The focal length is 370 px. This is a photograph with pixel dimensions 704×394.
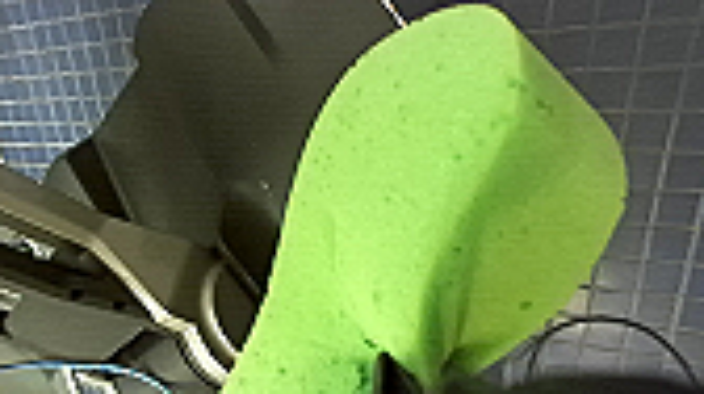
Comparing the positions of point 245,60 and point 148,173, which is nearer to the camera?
point 245,60

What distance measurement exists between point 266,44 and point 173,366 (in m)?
0.291

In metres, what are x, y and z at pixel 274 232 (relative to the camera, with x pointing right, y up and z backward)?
(-0.062, -0.030, -0.337)

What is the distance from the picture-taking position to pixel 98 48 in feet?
2.406

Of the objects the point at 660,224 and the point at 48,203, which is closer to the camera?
the point at 48,203

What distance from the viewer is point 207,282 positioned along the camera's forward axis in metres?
0.308

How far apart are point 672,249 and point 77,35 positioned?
1.093 m

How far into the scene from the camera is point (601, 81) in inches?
18.37

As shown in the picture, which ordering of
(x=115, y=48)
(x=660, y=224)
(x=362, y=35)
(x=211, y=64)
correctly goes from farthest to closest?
(x=115, y=48) → (x=660, y=224) → (x=211, y=64) → (x=362, y=35)

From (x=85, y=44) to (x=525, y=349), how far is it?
3.266 feet

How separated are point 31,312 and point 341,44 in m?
0.312

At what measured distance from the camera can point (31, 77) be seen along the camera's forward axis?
2.697 feet

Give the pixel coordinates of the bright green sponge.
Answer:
(442, 211)

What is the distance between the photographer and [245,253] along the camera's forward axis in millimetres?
325

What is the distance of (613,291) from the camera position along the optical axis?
0.531 metres

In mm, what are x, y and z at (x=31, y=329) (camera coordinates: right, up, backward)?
(-250, -104, -294)

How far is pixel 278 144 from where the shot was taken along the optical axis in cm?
33.2

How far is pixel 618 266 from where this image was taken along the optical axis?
1.708 ft
